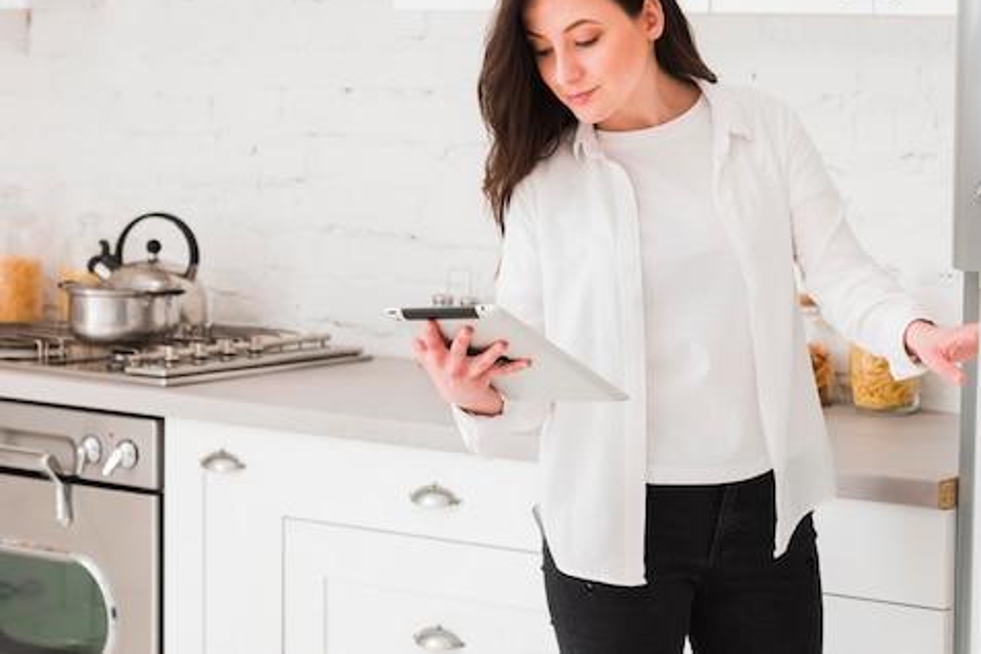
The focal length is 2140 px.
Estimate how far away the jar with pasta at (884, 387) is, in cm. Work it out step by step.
Edges: (849, 379), (919, 379)
True span ≈ 10.6 cm
Span in the image = 919 − 849 = 70 px
Depth = focal length × true span ÷ span in the image = 2140 × 10.6 ÷ 70 = 324.1 cm
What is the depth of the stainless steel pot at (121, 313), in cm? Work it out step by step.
Edges: (67, 312), (179, 320)
True span ≈ 19.5 cm
Span in the image = √((179 − 67)² + (320 − 312)²) = 112 px
Depth = focal length × true span ÷ span in the image = 2140 × 19.5 ÷ 112 = 372.6 cm
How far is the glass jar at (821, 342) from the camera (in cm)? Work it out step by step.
Edges: (807, 294), (829, 405)
True span ≈ 17.8 cm
Span in the image = √((829 − 807)² + (405 − 294)²) = 113 px
Depth = focal length × true span ÷ span in the image = 2140 × 17.8 ÷ 113 = 337.1 cm
